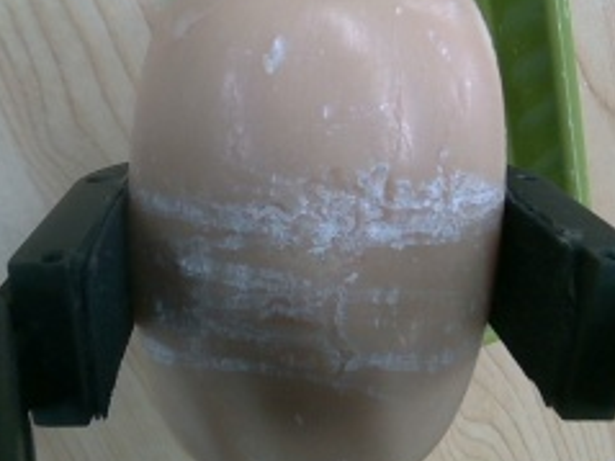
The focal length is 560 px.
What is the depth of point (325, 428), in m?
0.082
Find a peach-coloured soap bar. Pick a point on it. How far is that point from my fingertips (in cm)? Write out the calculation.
Where the fingertips would meet: pixel (318, 217), depth ≈ 11.2 cm
Peach-coloured soap bar: pixel (317, 137), depth ≈ 7.0 cm
Forward = object depth - fingertip depth = 7.0 - 11.2 = -4.2 cm
Right of the fingertips ≈ -0.3 cm
Down from the fingertips ≈ -1.2 cm
Straight-line distance = sqrt(forward^2 + right^2 + down^2) = sqrt((-4.2)^2 + (-0.3)^2 + (-1.2)^2) = 4.4 cm
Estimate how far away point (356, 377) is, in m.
0.079
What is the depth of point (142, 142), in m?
0.080
